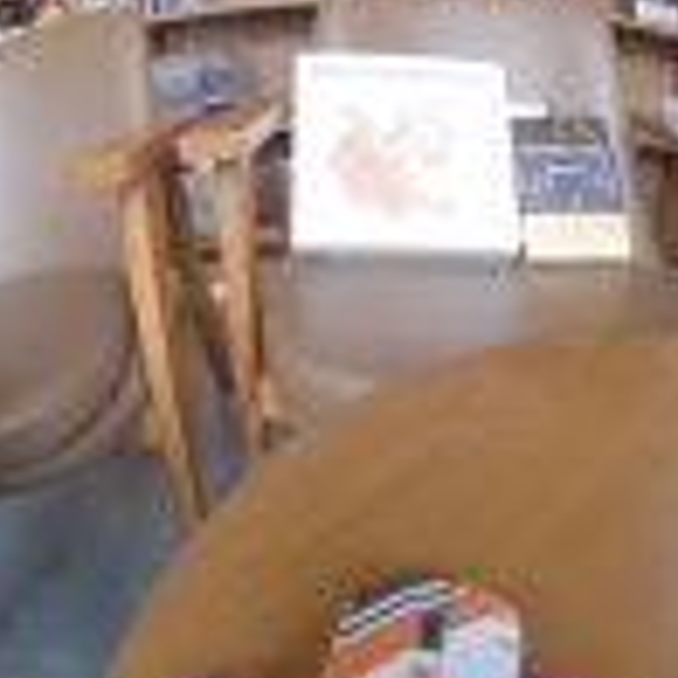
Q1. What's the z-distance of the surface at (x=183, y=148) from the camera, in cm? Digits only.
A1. 54.5

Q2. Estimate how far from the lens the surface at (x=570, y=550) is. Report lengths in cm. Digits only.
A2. 23.5

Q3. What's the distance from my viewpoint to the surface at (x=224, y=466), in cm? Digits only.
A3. 110.4

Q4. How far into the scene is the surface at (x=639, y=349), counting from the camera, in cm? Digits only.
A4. 37.2

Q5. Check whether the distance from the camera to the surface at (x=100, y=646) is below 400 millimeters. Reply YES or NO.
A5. NO

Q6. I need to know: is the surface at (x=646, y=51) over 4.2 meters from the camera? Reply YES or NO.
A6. NO

